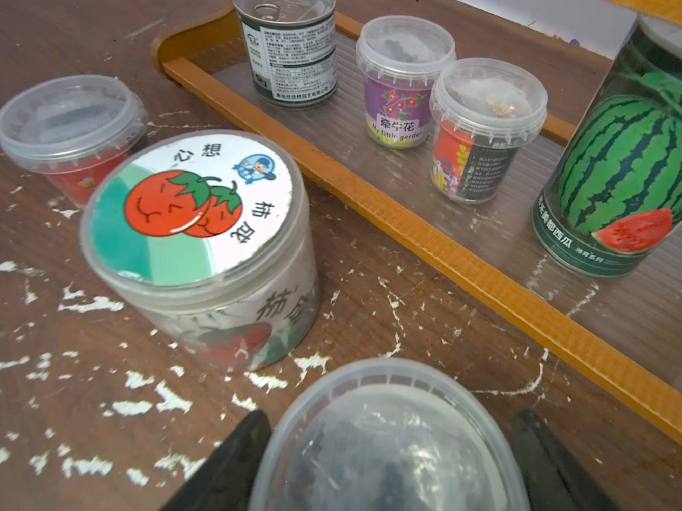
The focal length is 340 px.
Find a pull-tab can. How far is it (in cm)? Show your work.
Location: (284, 43)
Edges: (245, 43), (333, 41)
Size in the image = √((333 − 245)² + (43 − 41)²) = 88 px
Real size ≈ 6.6 cm
Depth = focal length × real size ÷ size in the image = 340 × 6.6 ÷ 88 = 25.5 cm
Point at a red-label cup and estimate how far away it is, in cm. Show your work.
Location: (67, 126)
Edges: (29, 170), (113, 78)
Size in the image = √((113 − 29)² + (170 − 78)²) = 125 px
Real size ≈ 6.9 cm
Depth = focal length × real size ÷ size in the image = 340 × 6.9 ÷ 125 = 18.8 cm
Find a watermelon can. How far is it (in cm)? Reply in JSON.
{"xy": [636, 179], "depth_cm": 16.3}
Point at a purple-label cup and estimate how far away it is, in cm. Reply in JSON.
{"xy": [403, 84], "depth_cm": 22.4}
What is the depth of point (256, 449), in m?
0.075
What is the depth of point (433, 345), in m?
0.199
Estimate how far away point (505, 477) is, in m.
0.071
